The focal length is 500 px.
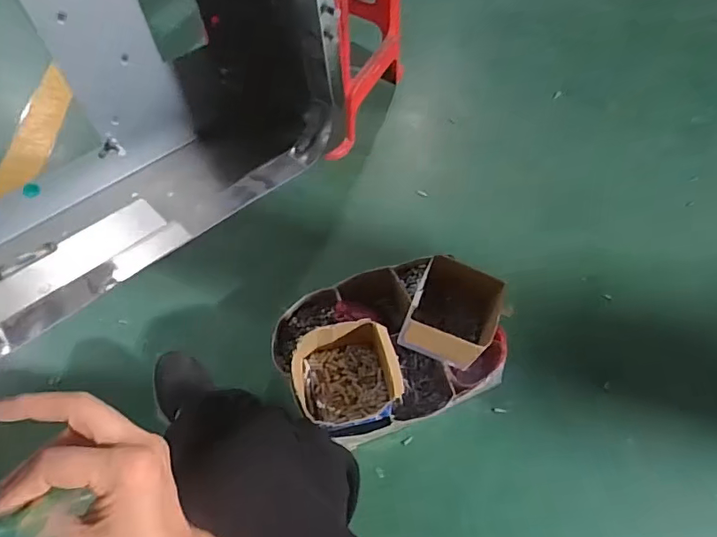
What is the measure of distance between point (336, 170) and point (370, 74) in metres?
0.235

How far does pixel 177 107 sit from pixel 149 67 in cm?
4.0

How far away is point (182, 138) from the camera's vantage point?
17.64 inches

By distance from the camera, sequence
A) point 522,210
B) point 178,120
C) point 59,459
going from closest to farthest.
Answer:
point 59,459 → point 178,120 → point 522,210

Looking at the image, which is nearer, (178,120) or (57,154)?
(57,154)

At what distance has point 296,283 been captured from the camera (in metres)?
1.178

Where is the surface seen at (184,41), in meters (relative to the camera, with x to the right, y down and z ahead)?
(-0.139, -0.181, 0.402)

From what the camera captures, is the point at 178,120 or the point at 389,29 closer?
the point at 178,120

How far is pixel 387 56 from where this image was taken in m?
1.223

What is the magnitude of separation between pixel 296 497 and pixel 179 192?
0.908 feet

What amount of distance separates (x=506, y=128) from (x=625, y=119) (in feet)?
1.203

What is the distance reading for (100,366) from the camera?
0.974 metres

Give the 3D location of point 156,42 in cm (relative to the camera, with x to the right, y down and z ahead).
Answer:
(-15.6, -17.4, 38.8)

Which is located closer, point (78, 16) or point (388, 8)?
point (78, 16)

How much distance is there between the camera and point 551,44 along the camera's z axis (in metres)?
1.342

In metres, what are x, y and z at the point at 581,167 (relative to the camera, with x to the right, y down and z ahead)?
(0.561, -0.255, 1.265)

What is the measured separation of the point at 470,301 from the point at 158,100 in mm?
595

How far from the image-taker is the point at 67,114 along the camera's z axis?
0.376 metres

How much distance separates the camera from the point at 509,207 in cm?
143.8

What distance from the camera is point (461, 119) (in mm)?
1579

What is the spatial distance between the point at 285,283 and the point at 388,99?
0.573 meters

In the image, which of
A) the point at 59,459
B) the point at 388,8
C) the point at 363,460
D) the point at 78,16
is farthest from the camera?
the point at 388,8

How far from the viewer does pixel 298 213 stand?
3.908ft
